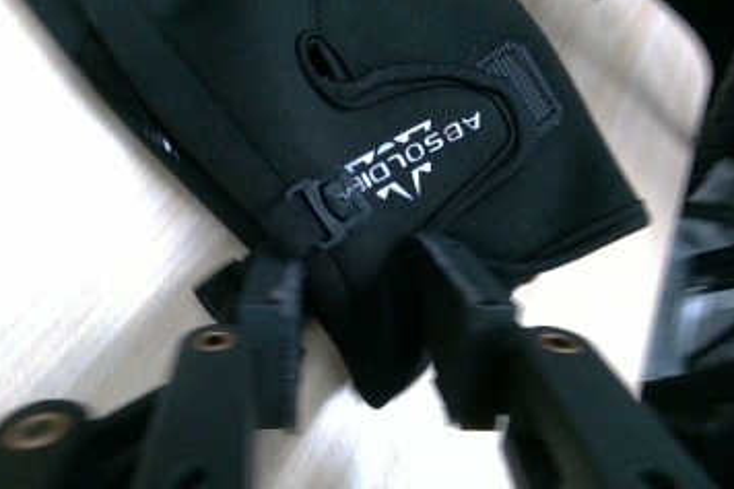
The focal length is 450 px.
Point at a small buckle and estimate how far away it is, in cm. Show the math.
Location: (339, 205)
Endpoints: (313, 179), (346, 229)
Apparent size = sqrt((346 - 313)^2 + (229 - 179)^2) = 60 px
Real size ≈ 1.3 cm
Distance from the camera = focal length * real size / apparent size = 450 * 1.3 / 60 = 9.8 cm
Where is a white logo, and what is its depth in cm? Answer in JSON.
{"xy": [403, 153], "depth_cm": 10.4}
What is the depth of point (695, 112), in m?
0.202
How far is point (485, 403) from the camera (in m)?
0.076
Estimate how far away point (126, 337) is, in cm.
9.8
